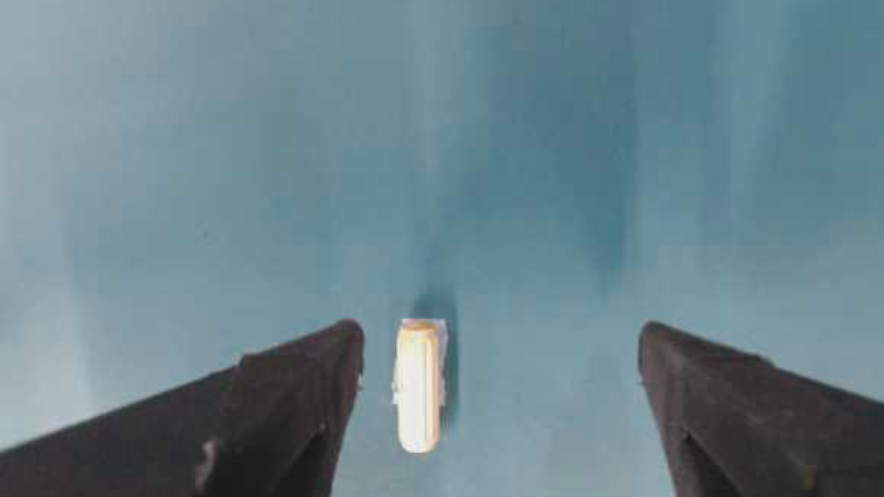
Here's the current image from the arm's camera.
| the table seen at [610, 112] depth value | 16.7 centimeters |
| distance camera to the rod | 17.2 centimeters |
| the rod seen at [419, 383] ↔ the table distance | 5.7 centimeters |
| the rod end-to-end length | 2.4 centimeters |
